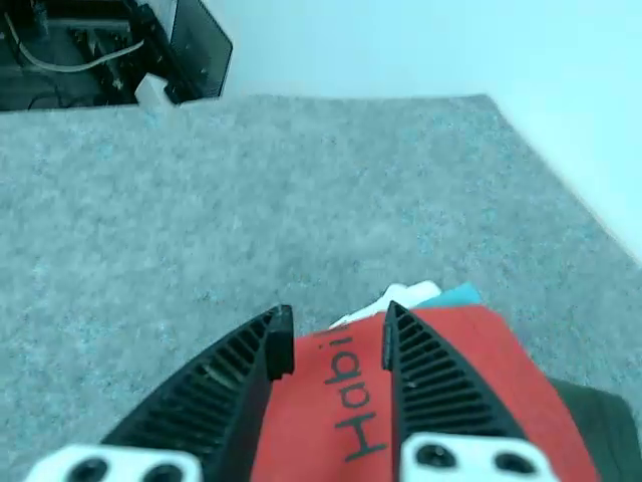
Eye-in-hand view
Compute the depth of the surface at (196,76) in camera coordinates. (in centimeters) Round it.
~117 cm
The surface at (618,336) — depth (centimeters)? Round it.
~37 cm
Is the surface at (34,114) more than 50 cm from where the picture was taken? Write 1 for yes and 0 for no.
0
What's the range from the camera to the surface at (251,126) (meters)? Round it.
~0.37 m
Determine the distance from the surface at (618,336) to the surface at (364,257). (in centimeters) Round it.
~23 cm
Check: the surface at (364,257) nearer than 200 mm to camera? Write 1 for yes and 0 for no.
0
